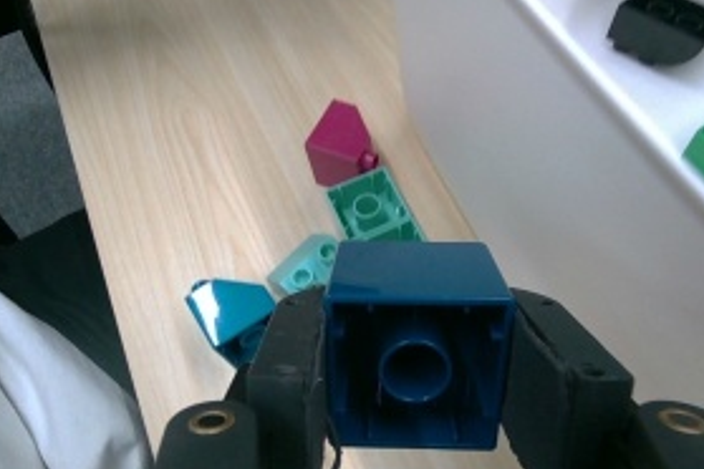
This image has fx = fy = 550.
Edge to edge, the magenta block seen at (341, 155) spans 1.2 in.
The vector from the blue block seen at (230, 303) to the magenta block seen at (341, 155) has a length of 3.4 in.
